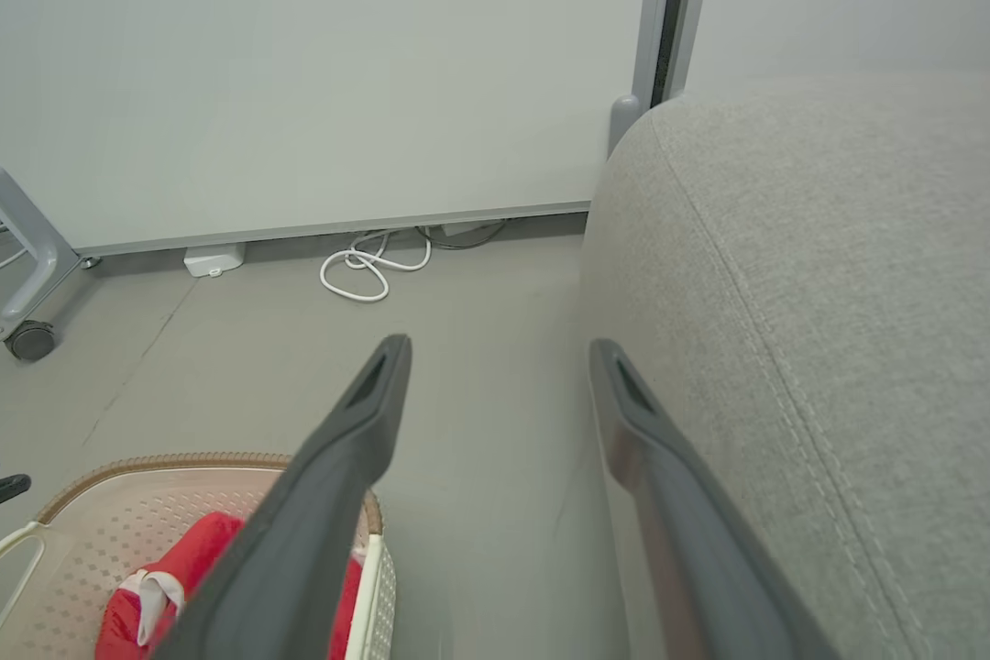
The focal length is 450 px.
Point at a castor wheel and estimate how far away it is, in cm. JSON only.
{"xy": [31, 342], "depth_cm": 65.8}
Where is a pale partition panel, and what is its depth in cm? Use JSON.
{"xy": [287, 110], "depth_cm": 60.0}
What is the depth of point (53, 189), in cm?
65.9
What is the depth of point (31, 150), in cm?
61.4
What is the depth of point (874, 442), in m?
0.140
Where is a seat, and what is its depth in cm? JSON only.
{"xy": [883, 276], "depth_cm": 17.4}
